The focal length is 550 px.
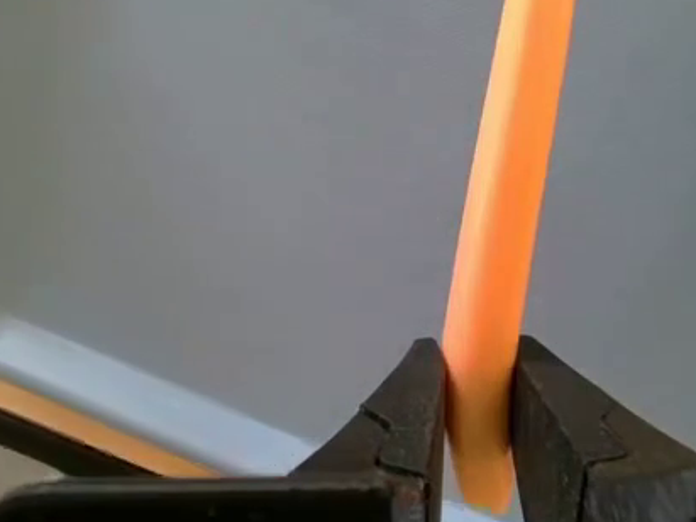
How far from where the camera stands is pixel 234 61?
245mm

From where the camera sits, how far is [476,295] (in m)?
0.090

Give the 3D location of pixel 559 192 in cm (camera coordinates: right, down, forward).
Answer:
(9.1, -3.0, 22.6)

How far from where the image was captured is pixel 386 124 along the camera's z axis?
0.776 feet

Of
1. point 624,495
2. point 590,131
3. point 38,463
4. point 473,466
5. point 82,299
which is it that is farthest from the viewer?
point 38,463

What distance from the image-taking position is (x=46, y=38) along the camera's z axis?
0.860 ft

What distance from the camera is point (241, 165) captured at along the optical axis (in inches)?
10.04

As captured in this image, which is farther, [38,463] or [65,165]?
[38,463]

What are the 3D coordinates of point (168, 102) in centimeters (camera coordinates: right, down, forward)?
(-7.9, -7.0, 25.6)

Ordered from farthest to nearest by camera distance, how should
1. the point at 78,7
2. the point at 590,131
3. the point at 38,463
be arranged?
1. the point at 38,463
2. the point at 78,7
3. the point at 590,131

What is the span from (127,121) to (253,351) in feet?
0.395

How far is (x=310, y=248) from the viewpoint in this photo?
257 millimetres

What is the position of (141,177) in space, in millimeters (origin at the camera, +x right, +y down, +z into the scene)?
(-94, -39, 267)

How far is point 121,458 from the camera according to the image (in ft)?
1.005

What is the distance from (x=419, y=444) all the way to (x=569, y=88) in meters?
0.196

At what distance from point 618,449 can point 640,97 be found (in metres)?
0.196

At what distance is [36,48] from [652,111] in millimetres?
270

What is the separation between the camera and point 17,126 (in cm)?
27.6

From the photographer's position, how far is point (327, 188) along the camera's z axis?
0.249 m

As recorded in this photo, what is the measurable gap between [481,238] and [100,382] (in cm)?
26.2

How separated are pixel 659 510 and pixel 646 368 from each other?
221 mm

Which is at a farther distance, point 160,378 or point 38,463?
point 38,463

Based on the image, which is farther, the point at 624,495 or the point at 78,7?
the point at 78,7
